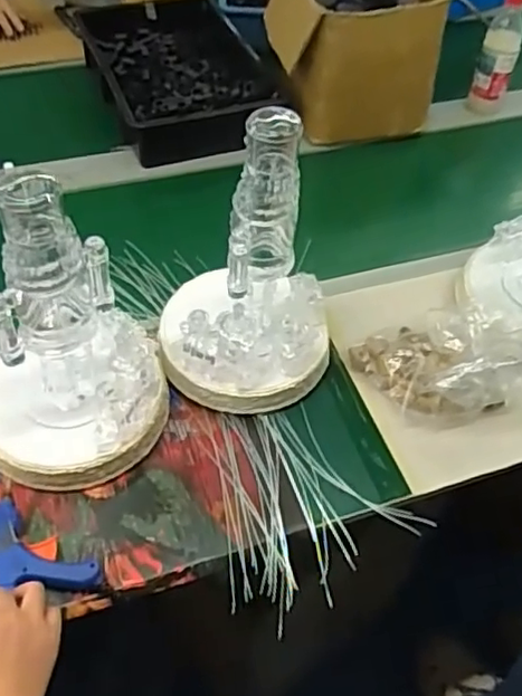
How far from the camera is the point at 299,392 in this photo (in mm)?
824

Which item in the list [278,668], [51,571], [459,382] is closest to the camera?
[51,571]

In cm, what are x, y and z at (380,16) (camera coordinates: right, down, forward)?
(17.8, -49.5, 100.4)

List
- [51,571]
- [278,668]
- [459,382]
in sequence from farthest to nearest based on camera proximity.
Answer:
[278,668] > [459,382] > [51,571]

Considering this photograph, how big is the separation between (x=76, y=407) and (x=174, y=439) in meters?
0.118

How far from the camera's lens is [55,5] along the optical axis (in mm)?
1396

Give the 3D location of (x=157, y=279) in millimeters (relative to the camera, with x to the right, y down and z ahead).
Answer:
(-146, -97, 967)

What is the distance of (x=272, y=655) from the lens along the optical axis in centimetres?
119.7

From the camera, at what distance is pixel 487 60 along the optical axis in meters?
1.199

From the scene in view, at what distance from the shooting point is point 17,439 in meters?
0.752

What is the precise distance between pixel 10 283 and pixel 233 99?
0.662 metres

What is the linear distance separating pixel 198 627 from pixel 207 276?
2.163 feet

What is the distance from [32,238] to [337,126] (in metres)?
0.725

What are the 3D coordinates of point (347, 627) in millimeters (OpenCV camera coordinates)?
(151, 488, 1220)

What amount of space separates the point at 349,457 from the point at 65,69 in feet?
3.175

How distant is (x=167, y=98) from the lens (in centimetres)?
111.2

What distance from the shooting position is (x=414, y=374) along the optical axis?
2.730 ft

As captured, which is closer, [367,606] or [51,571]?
[51,571]

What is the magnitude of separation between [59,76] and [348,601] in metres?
1.116

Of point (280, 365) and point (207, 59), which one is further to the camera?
point (207, 59)

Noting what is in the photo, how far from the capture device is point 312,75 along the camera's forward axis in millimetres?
1086

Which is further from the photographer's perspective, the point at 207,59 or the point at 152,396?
the point at 207,59

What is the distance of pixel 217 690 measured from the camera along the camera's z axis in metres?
1.187
